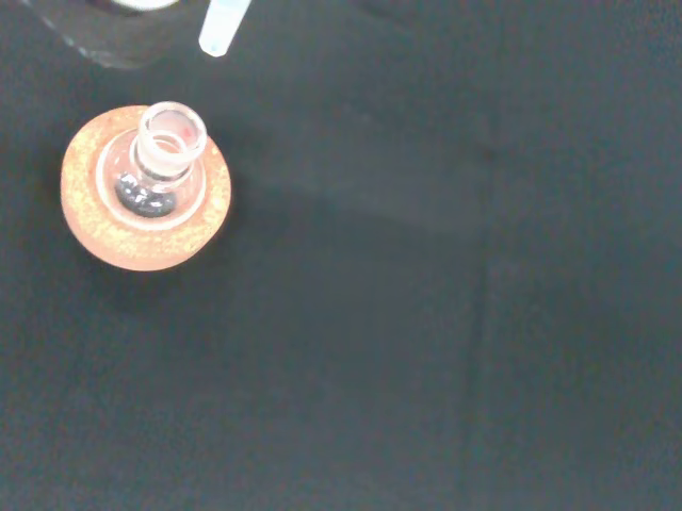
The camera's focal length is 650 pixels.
Guess how far the point at 559,490 is from the lens. (in inches) Number only.
Answer: 16.3
Estimate the camera's range to the point at 599,374. (in inches) Number only.
Answer: 17.5
Is the point at 634,282 nearer to the camera than the point at 456,322, or the other way round?
Answer: point at 456,322
between the point at 605,307 and the point at 319,414 which is further from camera
Answer: point at 605,307
depth of the point at 184,313
(in inches) Number only.
Answer: 13.5
Next, the distance between the point at 456,322 and the point at 319,414. (in inches) Number only.
Answer: 4.2
